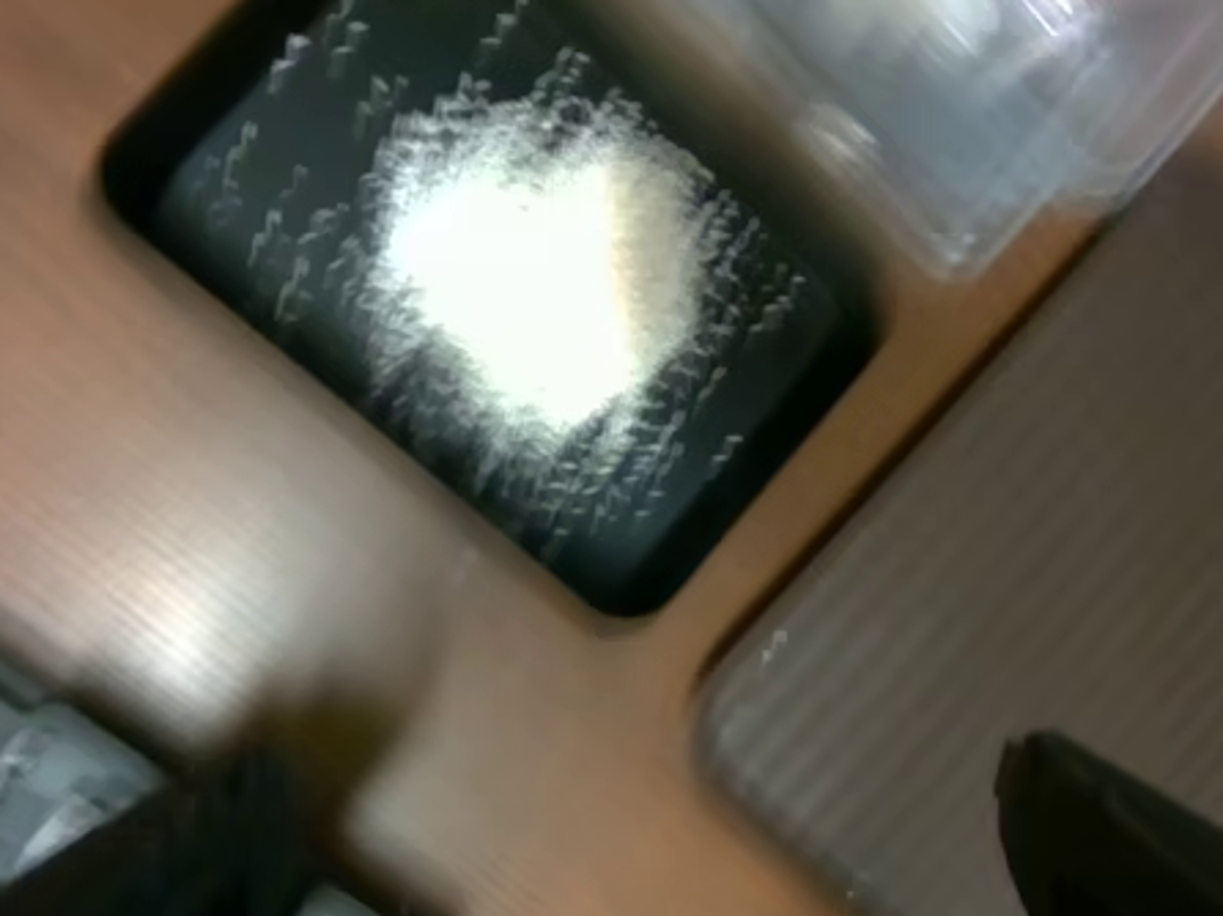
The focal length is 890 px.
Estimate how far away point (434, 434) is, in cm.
38.0
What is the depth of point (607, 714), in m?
0.406
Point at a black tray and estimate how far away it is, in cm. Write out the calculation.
Pixel: (239, 152)
Endpoints: (357, 410), (638, 73)
Apparent size = sqrt((638 - 357)**2 + (410 - 73)**2) = 439 px
Real size ~ 18.8 cm
Depth = focal length * real size / apparent size = 890 * 18.8 / 439 = 38.1 cm
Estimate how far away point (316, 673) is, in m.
0.379
